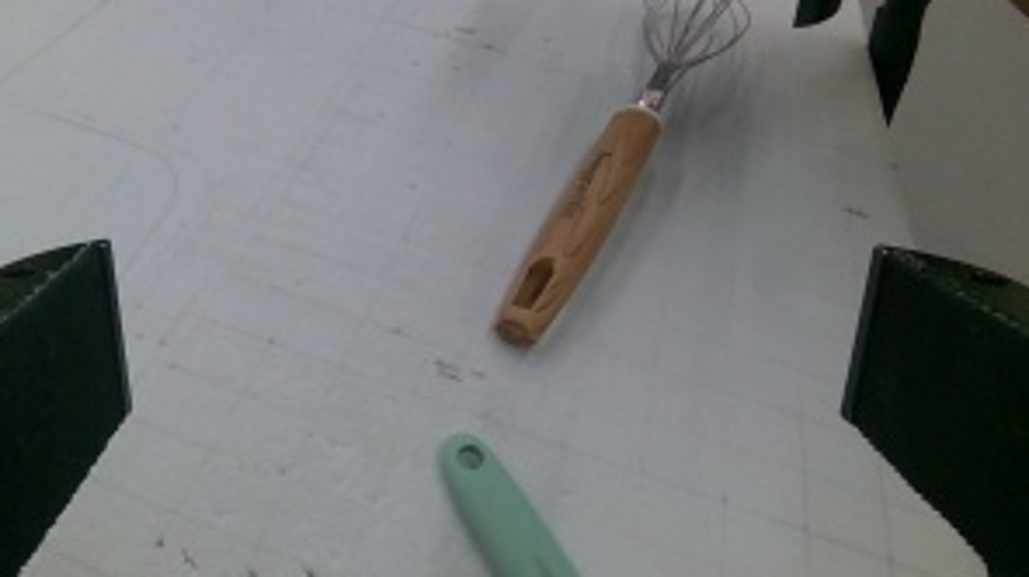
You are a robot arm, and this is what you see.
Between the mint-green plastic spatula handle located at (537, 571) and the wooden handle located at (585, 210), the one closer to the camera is the mint-green plastic spatula handle.
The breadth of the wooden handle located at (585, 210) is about 0.019 m.
